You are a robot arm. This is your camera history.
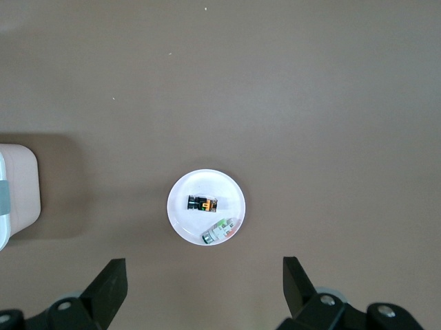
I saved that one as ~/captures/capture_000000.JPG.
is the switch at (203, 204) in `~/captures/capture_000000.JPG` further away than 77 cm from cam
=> no
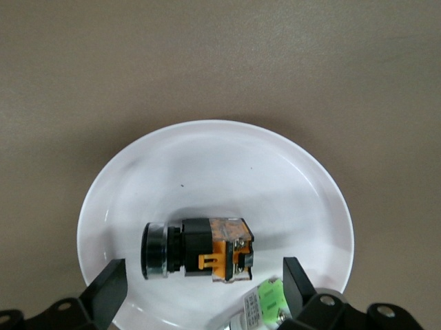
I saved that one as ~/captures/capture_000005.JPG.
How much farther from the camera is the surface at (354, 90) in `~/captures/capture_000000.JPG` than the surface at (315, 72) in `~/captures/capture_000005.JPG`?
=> 45.3 cm
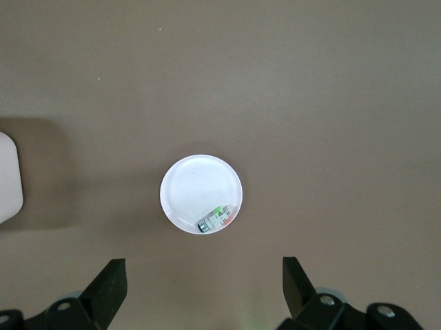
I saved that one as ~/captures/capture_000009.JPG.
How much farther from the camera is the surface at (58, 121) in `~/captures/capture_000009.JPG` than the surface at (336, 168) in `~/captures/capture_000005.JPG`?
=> 39.9 cm
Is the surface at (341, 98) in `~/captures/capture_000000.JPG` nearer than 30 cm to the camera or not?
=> no
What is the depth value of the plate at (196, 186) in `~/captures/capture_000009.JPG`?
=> around 61.0 cm
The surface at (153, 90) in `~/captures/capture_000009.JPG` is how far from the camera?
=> around 57.7 cm
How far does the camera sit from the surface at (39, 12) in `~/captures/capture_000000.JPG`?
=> around 60.3 cm
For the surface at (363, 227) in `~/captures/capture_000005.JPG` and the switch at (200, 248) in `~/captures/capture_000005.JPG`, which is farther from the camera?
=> the surface at (363, 227) in `~/captures/capture_000005.JPG`
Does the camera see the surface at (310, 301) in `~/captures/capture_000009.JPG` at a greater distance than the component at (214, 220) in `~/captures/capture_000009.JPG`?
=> no
